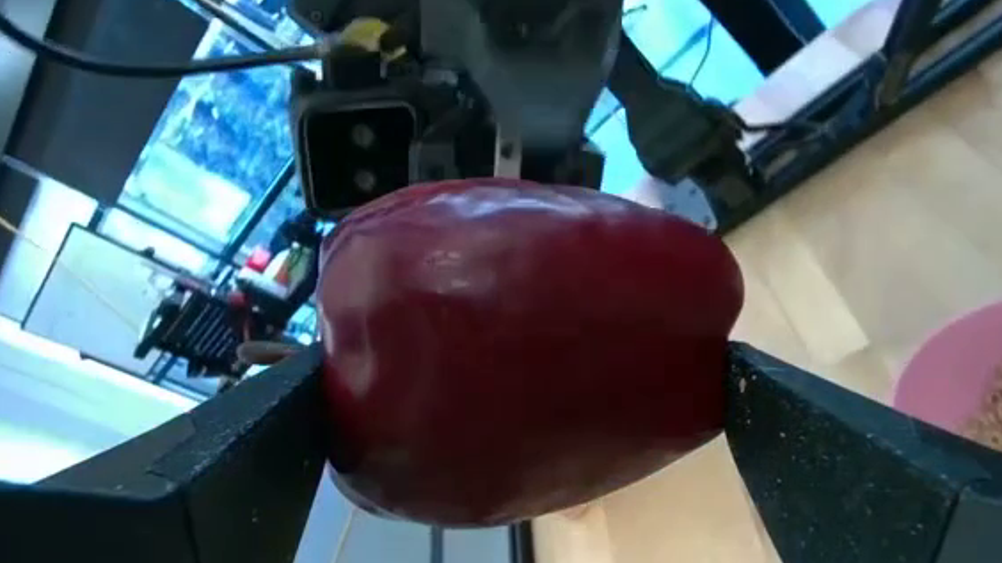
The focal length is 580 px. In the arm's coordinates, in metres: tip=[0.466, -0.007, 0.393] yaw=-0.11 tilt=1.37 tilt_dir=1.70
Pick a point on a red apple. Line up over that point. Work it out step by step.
Red apple: at (530, 302)
Spot straight below the gripper: (523, 364)
Error right in the picture ≈ 0.018 m
Error up in the picture ≈ -0.009 m, after correcting for the viewing angle (in raw pixels, the point is above the landing spot)
Picture right, in the arm's axes = (cos(yaw), sin(yaw)) = (cos(-0.11), sin(-0.11)) = (0.994, -0.110)
Picture up, in the arm's axes = (-sin(yaw), cos(yaw)) = (0.110, 0.994)
Move = error right × picture right + error up × picture up = 0.018 × (0.994, -0.110) + (-0.009) × (0.110, 0.994) = (0.017, -0.011) m
New position = tip + move = (0.466, -0.007) + (0.017, -0.011) = (0.483, -0.018) m
Length of the move = √(0.017² + (-0.011)²) = 0.02025 m
Lined up already (within 0.02 m)? 0.02025 ≥ 0.02, so no
